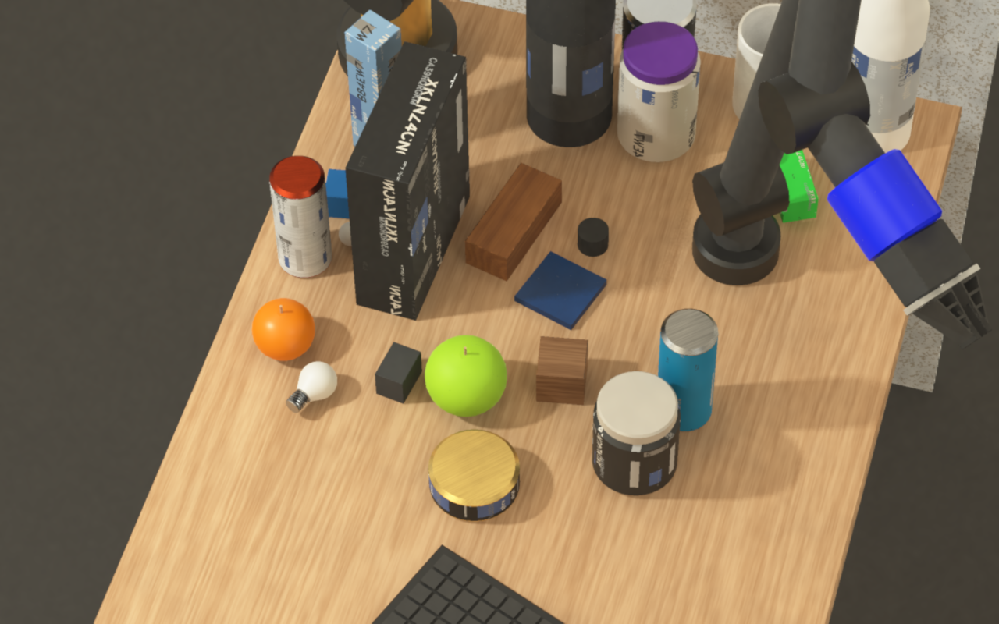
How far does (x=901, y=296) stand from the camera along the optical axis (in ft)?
8.194

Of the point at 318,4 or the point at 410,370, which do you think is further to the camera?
the point at 318,4

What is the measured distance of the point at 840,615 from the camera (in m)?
3.770

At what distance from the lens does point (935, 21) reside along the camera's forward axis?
3406 millimetres

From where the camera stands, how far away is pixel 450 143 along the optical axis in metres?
2.900

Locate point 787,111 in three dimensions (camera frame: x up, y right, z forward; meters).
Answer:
(0.166, 0.238, 2.504)

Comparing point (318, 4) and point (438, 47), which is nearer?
point (438, 47)

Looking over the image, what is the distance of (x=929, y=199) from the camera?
8.234 feet

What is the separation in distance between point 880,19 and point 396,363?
571mm

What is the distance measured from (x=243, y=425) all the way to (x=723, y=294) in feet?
1.601

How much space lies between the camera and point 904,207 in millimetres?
2494

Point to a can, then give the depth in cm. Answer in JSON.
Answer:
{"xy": [690, 363], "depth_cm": 277.8}

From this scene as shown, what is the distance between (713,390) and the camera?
2.902 meters

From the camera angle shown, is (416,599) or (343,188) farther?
(343,188)

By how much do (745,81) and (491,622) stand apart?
0.651 meters

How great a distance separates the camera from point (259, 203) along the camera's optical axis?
4.161 m

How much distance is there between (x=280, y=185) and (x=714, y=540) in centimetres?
53.2

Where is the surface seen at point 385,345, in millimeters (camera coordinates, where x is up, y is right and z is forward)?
(-33, -110, 2936)
